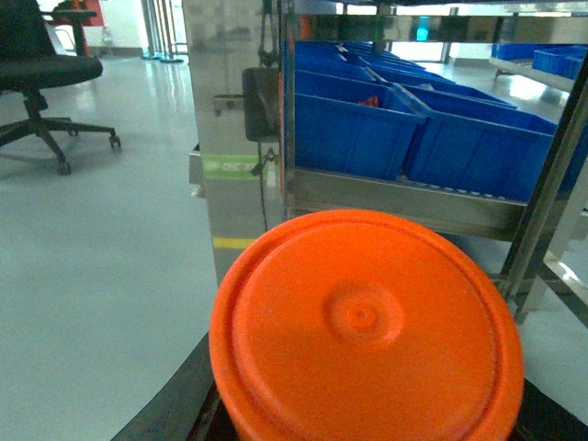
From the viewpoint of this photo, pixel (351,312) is 0.063 meters away.
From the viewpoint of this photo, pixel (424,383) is 0.062 meters away.
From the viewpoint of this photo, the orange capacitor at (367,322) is 0.063 meters away.
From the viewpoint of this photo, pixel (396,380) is 0.062 meters away.
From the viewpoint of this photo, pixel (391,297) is 0.064 meters away.
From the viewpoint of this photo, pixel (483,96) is 1.396 meters away.
